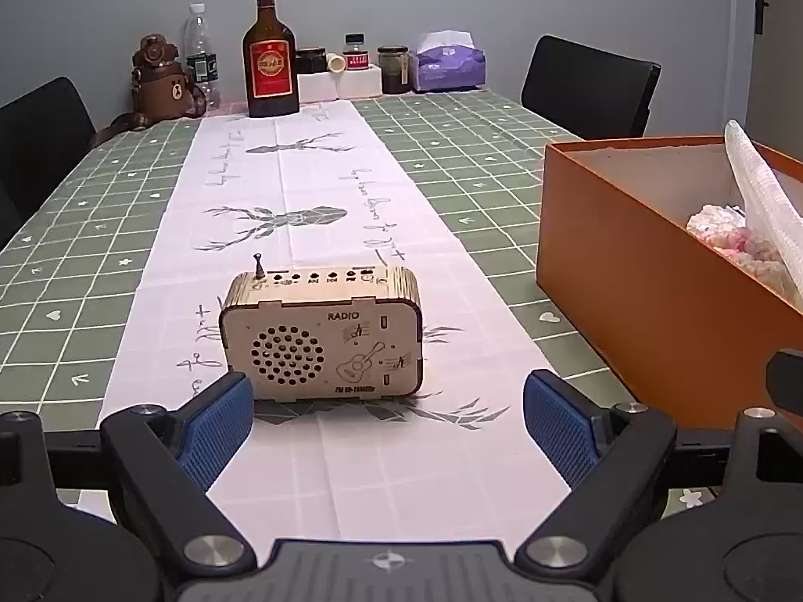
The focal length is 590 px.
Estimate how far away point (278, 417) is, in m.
0.334
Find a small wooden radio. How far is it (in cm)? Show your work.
Location: (320, 335)
Edge pixels: (218, 328), (423, 331)
Size in the image = sqrt((423 - 218)^2 + (331 - 328)^2) = 205 px
Actual size: about 11.6 cm
Depth = focal length * actual size / size in the image = 590 * 11.6 / 205 = 33.4 cm
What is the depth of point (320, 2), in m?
1.150
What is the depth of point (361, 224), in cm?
59.1
